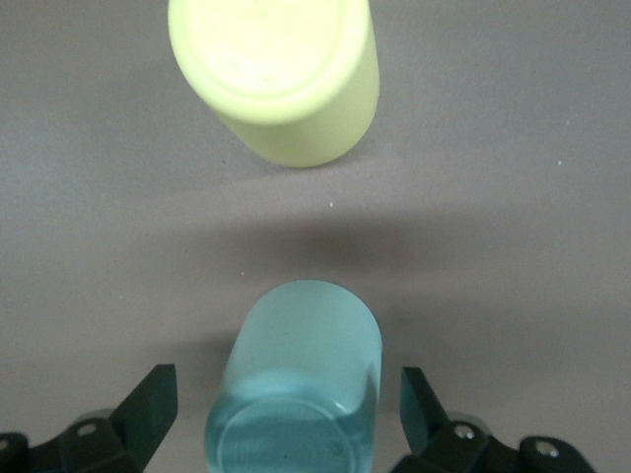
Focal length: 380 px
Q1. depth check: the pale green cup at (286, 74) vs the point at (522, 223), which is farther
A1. the point at (522, 223)

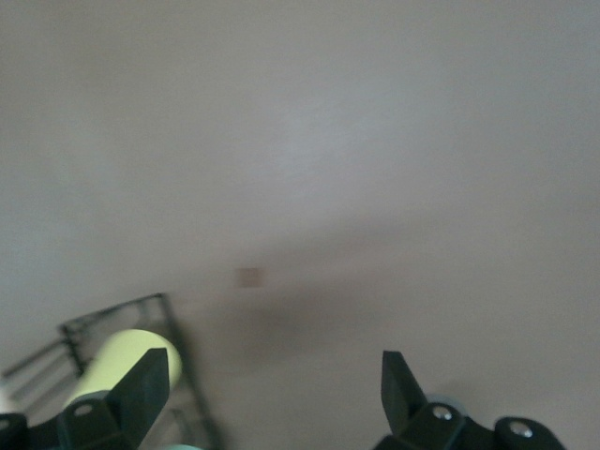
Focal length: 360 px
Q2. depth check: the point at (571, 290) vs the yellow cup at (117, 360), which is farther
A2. the point at (571, 290)

